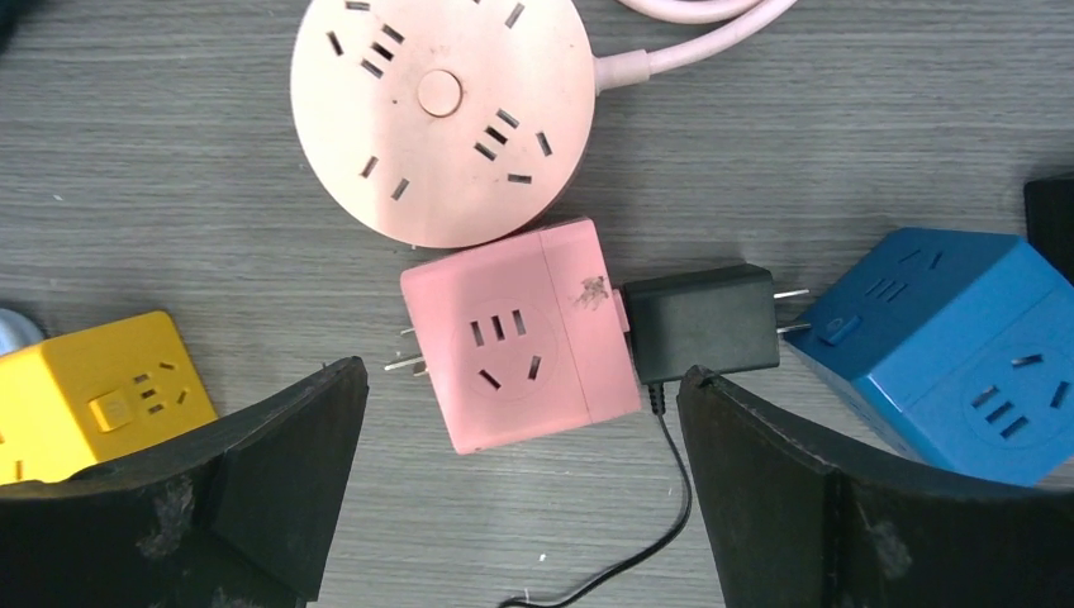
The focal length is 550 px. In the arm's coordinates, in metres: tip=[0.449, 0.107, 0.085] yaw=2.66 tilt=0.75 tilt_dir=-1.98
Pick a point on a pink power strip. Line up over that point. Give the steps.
Pink power strip: pixel (516, 303)
Spot straight below the gripper: (522, 368)
Gap right in the picture ≈ -0.002 m
Gap up in the picture ≈ 0.019 m
Picture right, in the arm's axes = (cos(yaw), sin(yaw)) = (cos(2.66), sin(2.66)) = (-0.886, 0.463)
Picture up, in the arm's axes = (-sin(yaw), cos(yaw)) = (-0.463, -0.886)
Move = gap right × picture right + gap up × picture up = -0.002 × (-0.886, 0.463) + 0.019 × (-0.463, -0.886) = (-0.007, -0.018) m
Goal = tip + move = (0.449, 0.107) + (-0.007, -0.018) = (0.442, 0.089) m
Distance to move = √((-0.007)² + (-0.018)²) = 0.019 m
Lined up before the move (within 0.02 m)? 0.019 < 0.02, so yes
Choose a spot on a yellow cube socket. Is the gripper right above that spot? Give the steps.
Yellow cube socket: pixel (101, 392)
Spot straight below the gripper: (522, 368)
Gap right in the picture ≈ -0.146 m
Gap up in the picture ≈ -0.014 m
Picture right, in the arm's axes = (cos(yaw), sin(yaw)) = (cos(2.66), sin(2.66)) = (-0.886, 0.463)
Picture up, in the arm's axes = (-sin(yaw), cos(yaw)) = (-0.463, -0.886)
Move = gap right × picture right + gap up × picture up = -0.146 × (-0.886, 0.463) + (-0.014) × (-0.463, -0.886) = (0.136, -0.055) m
Goal = tip + move = (0.449, 0.107) + (0.136, -0.055) = (0.585, 0.052) m
Distance to move = √(0.136² + (-0.055)²) = 0.147 m
Lined up (within 0.02 m)? 0.147 ≥ 0.02, so no
